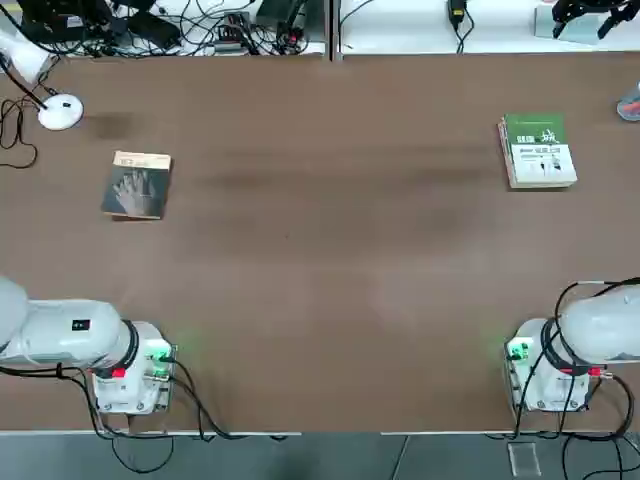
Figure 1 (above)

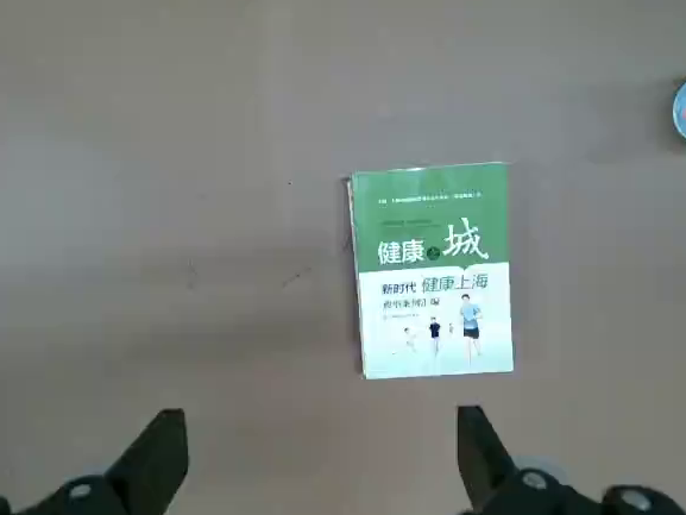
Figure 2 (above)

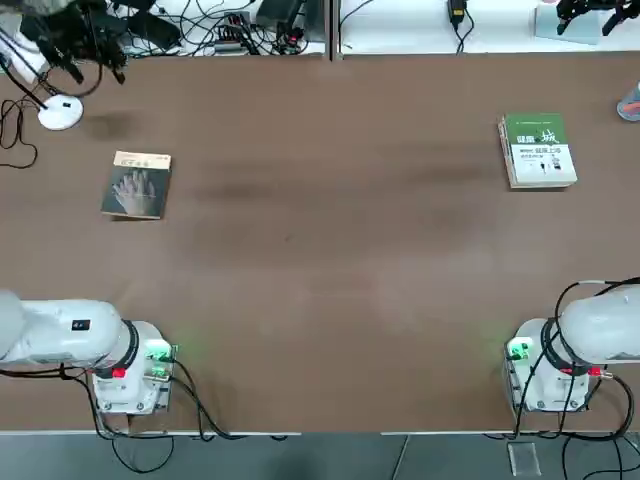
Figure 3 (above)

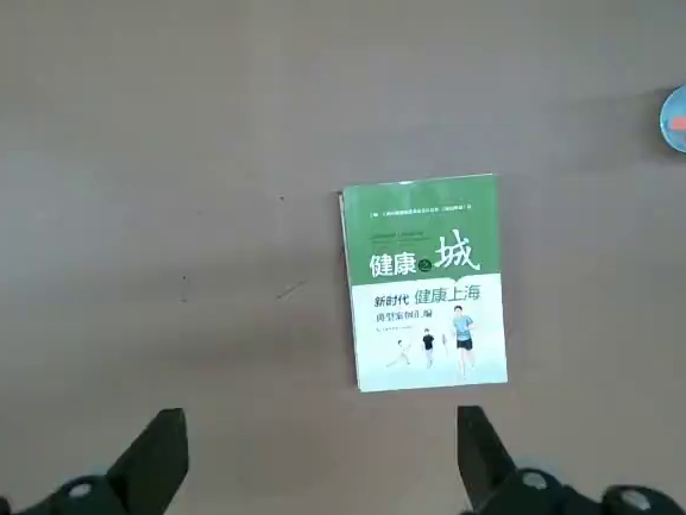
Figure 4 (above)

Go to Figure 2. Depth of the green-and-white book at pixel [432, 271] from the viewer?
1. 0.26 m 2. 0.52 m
2
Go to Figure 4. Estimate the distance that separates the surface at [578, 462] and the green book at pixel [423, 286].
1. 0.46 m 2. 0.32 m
2
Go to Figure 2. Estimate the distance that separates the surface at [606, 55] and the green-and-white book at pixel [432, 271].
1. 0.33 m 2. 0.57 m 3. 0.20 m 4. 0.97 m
1
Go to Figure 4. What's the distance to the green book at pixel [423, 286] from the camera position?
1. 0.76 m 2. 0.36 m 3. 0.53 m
3
